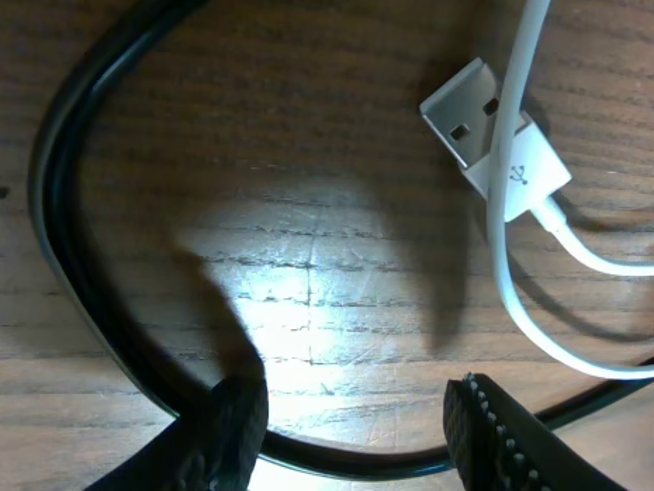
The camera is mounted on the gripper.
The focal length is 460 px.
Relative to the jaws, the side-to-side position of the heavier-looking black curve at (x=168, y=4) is 23 millimetres to the left.
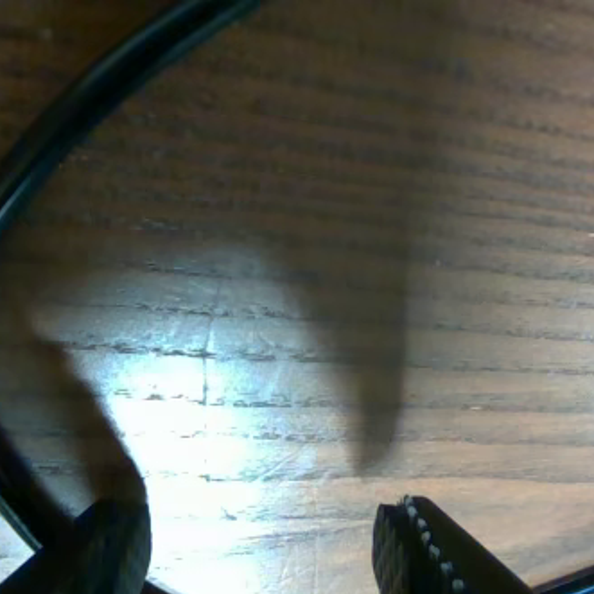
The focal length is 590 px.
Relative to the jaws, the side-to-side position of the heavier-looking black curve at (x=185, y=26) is 7 millimetres to the left.
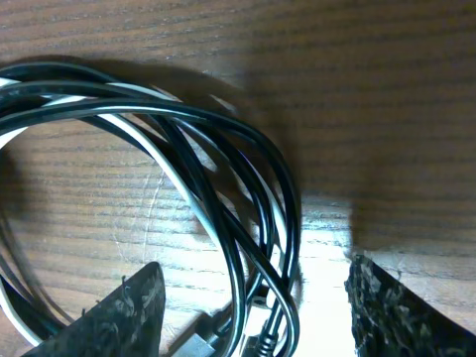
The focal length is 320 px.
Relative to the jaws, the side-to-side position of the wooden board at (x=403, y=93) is 41 millimetres to the right.
